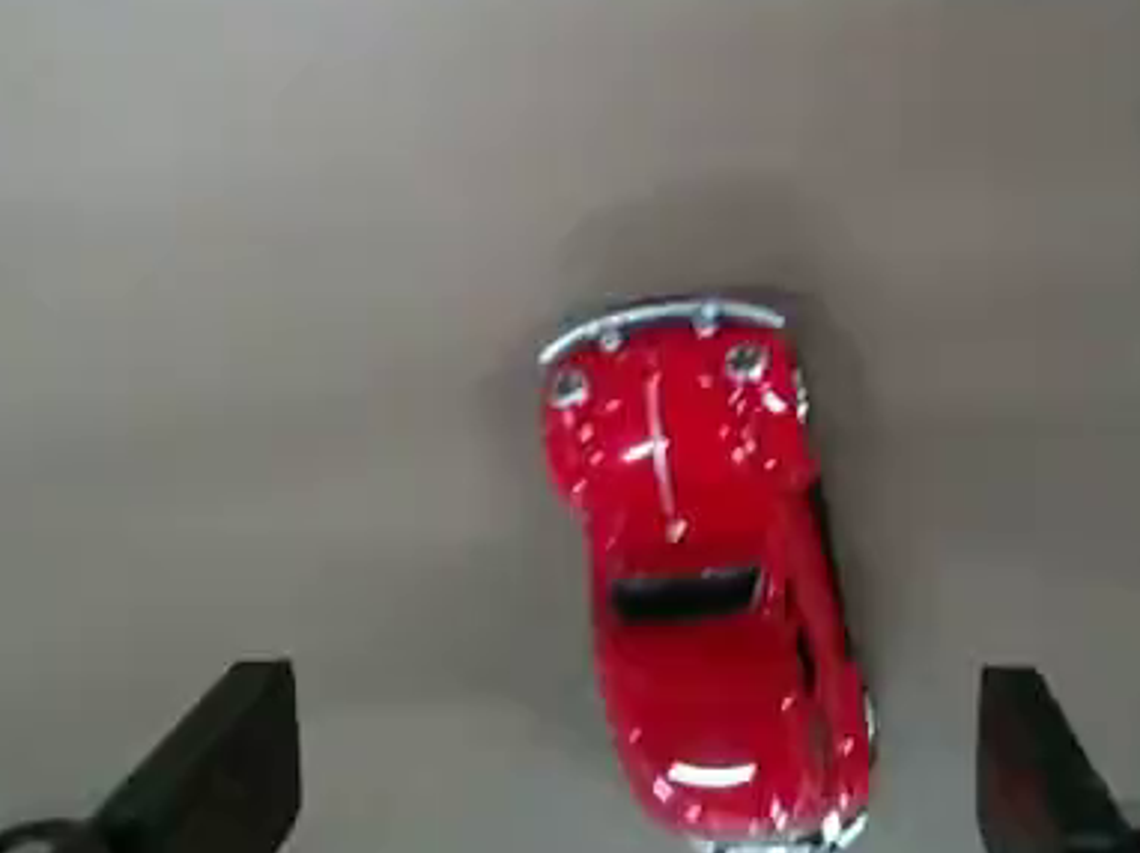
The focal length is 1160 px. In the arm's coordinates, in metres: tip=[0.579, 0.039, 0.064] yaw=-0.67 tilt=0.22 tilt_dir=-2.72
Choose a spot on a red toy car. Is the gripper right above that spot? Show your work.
Red toy car: at (672, 398)
Where the gripper would land: (683, 539)
Error right in the image ≈ -0.002 m
Error up in the image ≈ 0.022 m
Image right, in the arm's axes = (cos(yaw), sin(yaw)) = (cos(-0.67), sin(-0.67)) = (0.784, -0.621)
Image up, in the arm's axes = (-sin(yaw), cos(yaw)) = (0.621, 0.784)
Move = error right × image right + error up × image up = -0.002 × (0.784, -0.621) + 0.022 × (0.621, 0.784) = (0.012, 0.018) m
Goal = tip + move = (0.579, 0.039) + (0.012, 0.018) = (0.591, 0.057) m
Length of the move = √(0.012² + 0.018²) = 0.022 m
Lined up (within 0.02 m)? 0.022 ≥ 0.02, so no
